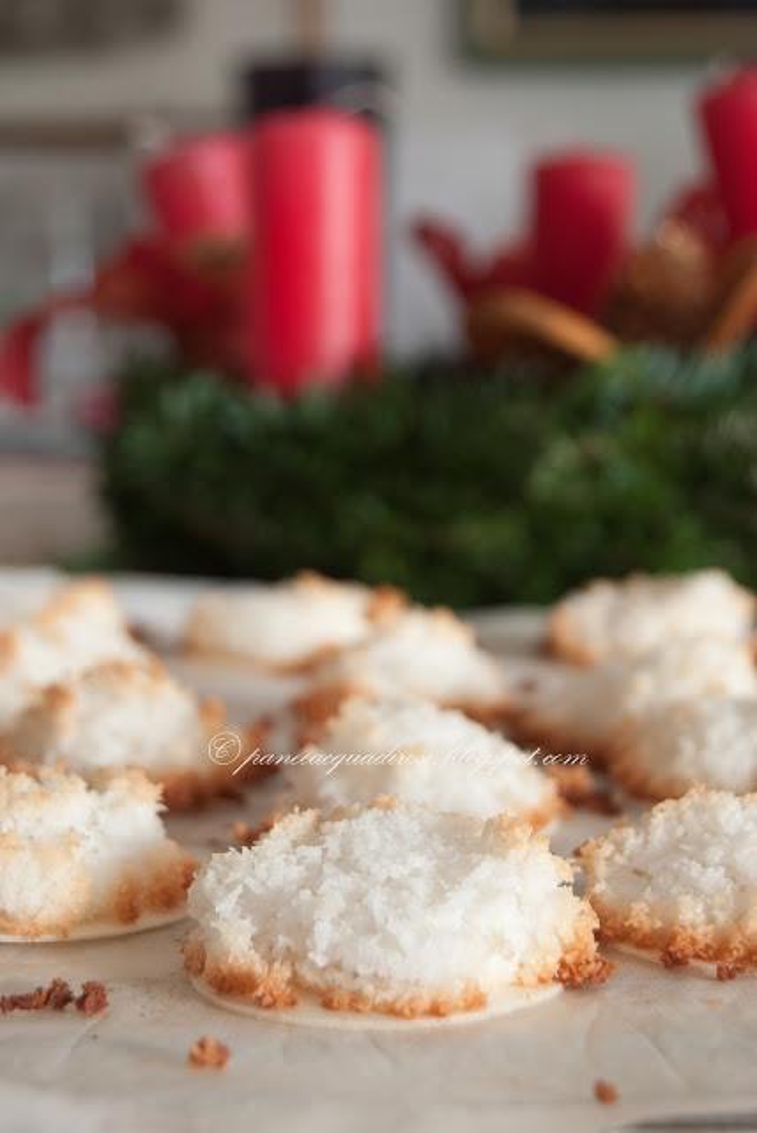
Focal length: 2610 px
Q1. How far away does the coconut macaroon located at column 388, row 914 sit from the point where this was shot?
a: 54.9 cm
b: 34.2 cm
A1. b

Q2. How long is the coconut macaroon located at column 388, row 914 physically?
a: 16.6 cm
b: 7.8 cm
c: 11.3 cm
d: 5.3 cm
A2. d

